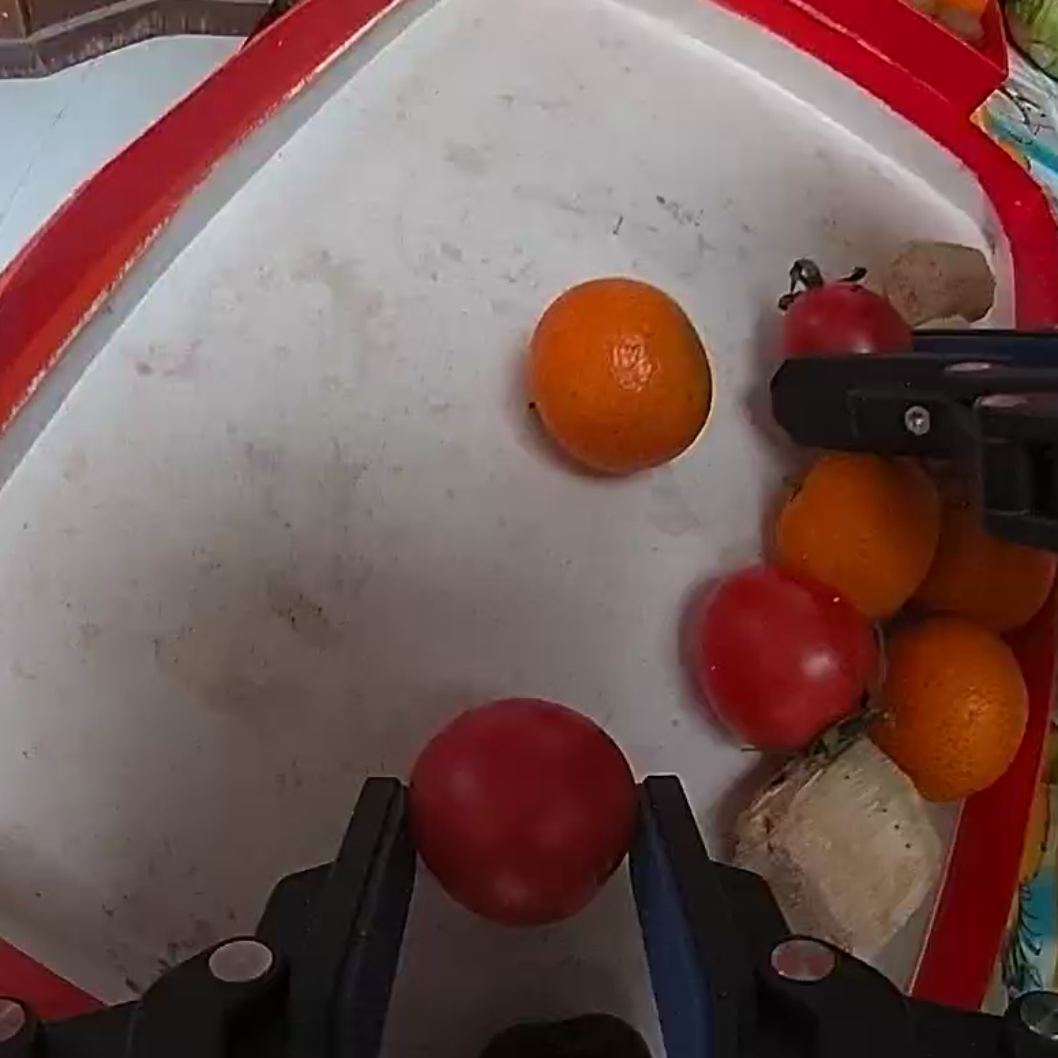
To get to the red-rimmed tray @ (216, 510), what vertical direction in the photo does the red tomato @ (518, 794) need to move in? up
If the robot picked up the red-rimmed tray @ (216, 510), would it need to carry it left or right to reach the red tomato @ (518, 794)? right
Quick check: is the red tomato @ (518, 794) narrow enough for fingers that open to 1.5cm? no
